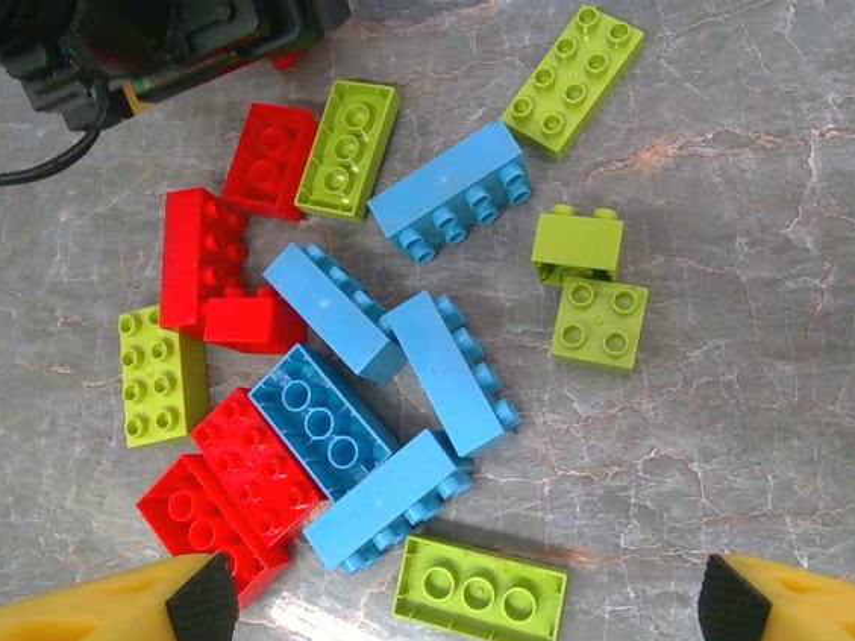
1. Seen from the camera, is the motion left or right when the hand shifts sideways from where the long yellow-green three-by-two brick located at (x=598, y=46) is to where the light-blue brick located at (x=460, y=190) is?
Left
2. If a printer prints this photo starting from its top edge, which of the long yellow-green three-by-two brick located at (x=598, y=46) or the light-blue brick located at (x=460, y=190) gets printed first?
The long yellow-green three-by-two brick
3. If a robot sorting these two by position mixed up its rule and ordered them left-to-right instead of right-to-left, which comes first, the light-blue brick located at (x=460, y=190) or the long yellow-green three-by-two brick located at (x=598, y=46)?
The light-blue brick
